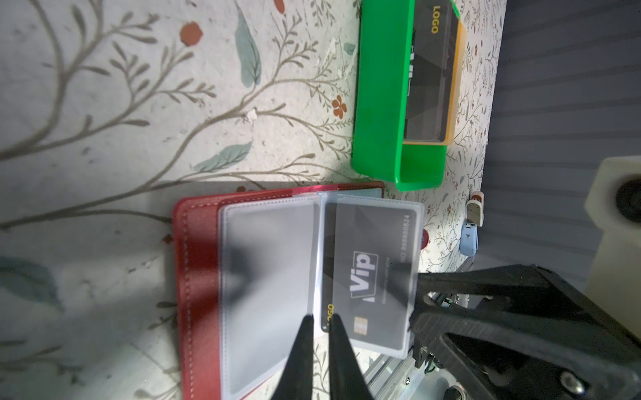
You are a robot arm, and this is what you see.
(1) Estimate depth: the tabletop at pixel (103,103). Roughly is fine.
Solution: Roughly 72 mm.
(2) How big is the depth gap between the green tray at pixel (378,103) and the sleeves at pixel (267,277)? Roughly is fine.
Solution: 28 mm, approximately.
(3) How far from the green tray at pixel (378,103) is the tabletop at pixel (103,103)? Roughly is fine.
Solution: Around 131 mm, point to point.
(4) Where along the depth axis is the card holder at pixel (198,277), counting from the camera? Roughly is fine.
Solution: The depth is 92 mm.
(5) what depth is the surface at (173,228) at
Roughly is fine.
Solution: Approximately 91 mm.
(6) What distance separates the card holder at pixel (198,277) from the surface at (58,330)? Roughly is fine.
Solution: Roughly 40 mm in a straight line.
